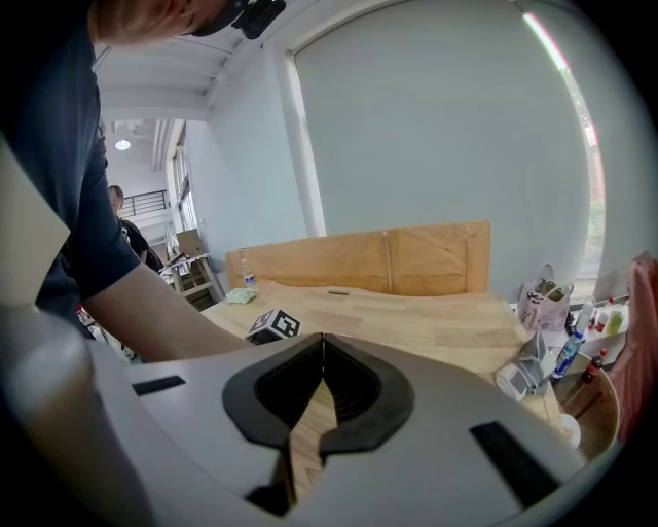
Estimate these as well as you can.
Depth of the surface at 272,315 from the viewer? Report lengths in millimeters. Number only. 283
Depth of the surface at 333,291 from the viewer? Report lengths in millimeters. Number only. 774
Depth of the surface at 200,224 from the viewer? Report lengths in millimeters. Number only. 2110
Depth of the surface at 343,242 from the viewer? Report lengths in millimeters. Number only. 743
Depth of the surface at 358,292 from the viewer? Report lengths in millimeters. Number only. 711
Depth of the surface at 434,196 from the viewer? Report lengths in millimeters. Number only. 649
